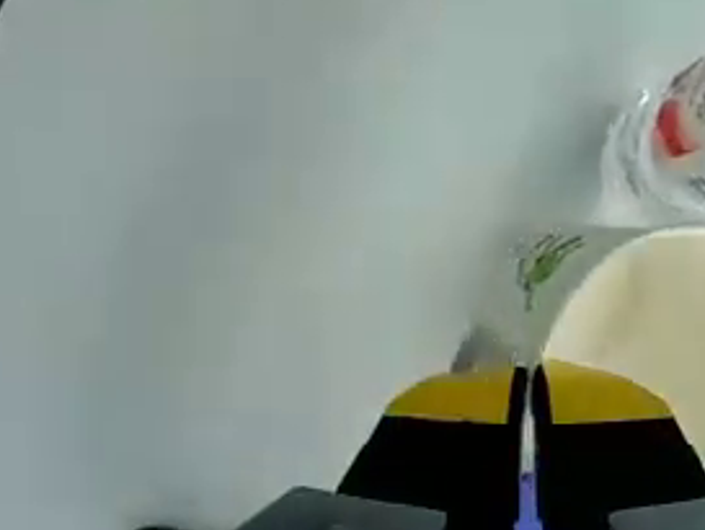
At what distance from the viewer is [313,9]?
23.1 cm

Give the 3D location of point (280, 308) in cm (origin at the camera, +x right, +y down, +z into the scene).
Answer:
(-3.2, 2.0, 24.0)

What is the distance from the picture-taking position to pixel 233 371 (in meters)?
0.244

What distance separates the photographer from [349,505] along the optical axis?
7.3cm

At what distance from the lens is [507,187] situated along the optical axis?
8.95 inches

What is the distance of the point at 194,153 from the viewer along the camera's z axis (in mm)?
240

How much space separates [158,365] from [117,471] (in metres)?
0.072

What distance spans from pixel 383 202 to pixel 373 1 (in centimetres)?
9.3

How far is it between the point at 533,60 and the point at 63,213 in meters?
0.244

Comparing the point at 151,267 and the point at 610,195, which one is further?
the point at 151,267

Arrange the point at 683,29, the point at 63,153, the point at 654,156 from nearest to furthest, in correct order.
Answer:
1. the point at 654,156
2. the point at 683,29
3. the point at 63,153

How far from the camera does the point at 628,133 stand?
194mm

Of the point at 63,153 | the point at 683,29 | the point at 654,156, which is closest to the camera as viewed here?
the point at 654,156

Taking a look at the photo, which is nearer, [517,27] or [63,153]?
[517,27]

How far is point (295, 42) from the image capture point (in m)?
0.233

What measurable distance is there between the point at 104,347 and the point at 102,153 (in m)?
0.092

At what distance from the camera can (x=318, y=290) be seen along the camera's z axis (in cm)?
23.8

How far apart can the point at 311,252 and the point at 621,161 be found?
0.453 ft

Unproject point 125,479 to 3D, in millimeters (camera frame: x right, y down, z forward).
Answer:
(-125, 118, 255)

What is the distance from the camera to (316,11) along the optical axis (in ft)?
0.759

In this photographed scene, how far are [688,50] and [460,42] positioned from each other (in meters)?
0.117

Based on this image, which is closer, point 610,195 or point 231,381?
point 610,195

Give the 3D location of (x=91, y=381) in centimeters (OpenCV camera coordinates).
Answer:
(-13.6, 6.6, 25.3)
